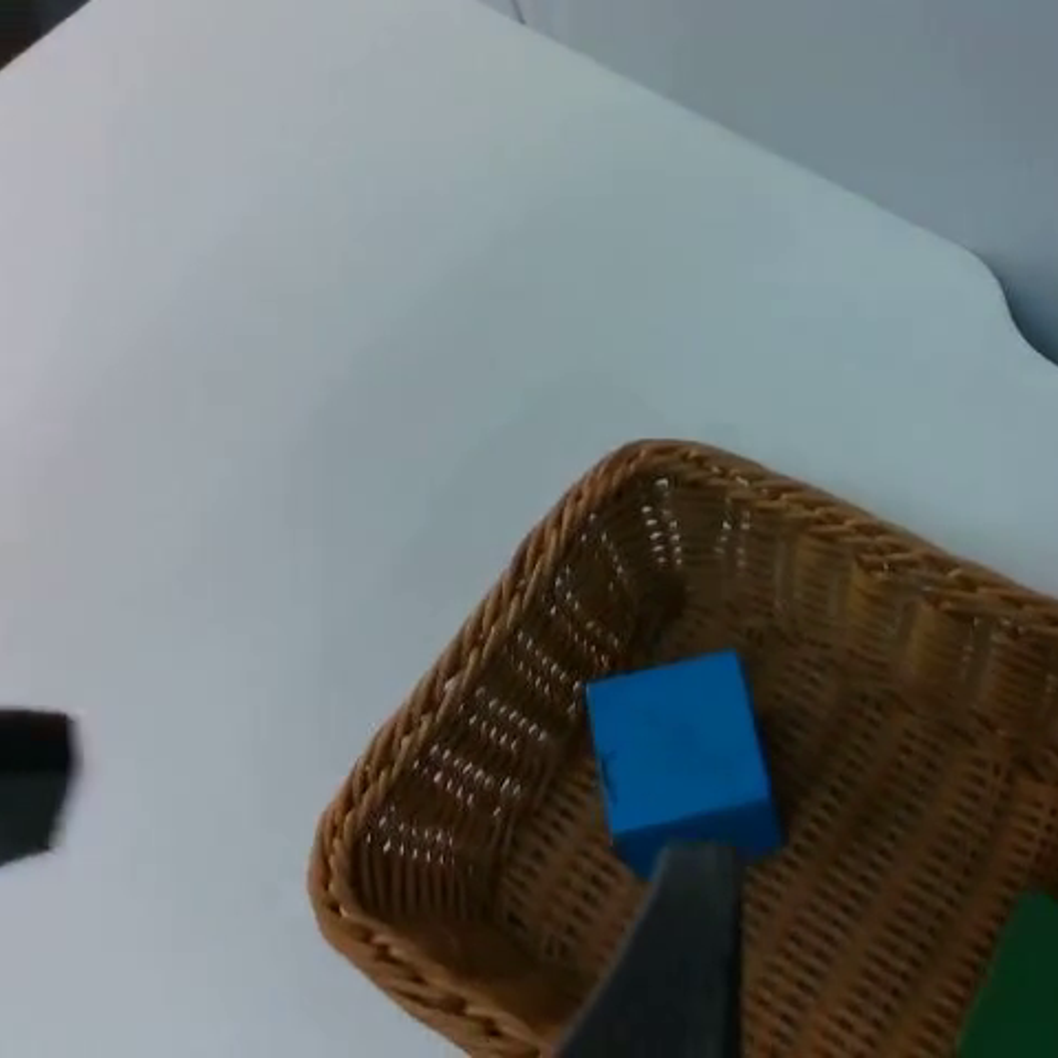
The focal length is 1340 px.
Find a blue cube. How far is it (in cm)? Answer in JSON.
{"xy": [679, 752], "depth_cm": 39.8}
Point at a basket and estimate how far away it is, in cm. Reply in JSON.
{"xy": [459, 675], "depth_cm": 41.7}
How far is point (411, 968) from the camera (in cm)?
37.6
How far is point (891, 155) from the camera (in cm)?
54.2
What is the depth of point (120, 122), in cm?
65.7
